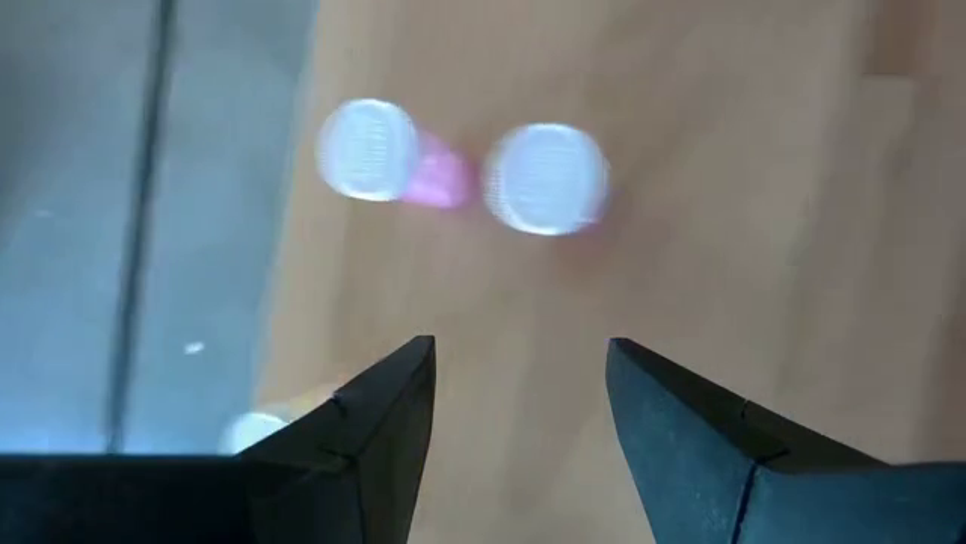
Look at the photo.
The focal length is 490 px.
lateral/vertical alignment correction for the pink bottle @ (387, 163)
Measure in cm. Round it.
4 centimetres to the left, 4 centimetres up

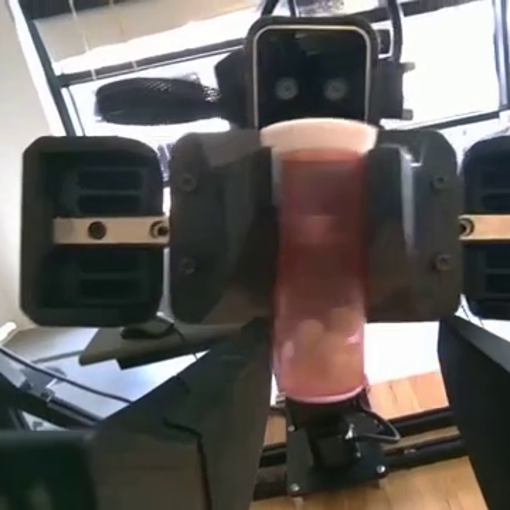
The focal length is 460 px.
lateral/vertical alignment correction for the pale pink bottle @ (320, 146)
Measure in cm. Round it.
1 centimetre to the left, 4 centimetres up

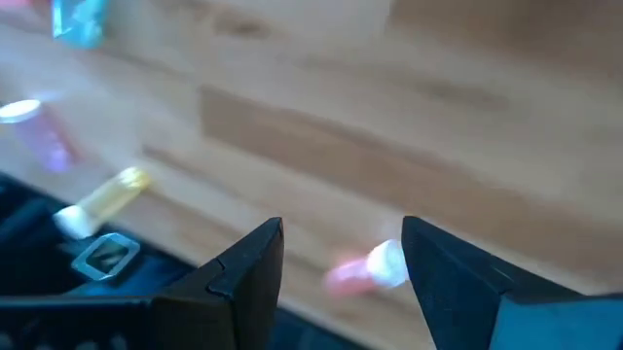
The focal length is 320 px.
lateral/vertical alignment correction for the small bottle @ (373, 272)
Measure in cm. Round it.
3 centimetres to the right, 8 centimetres down

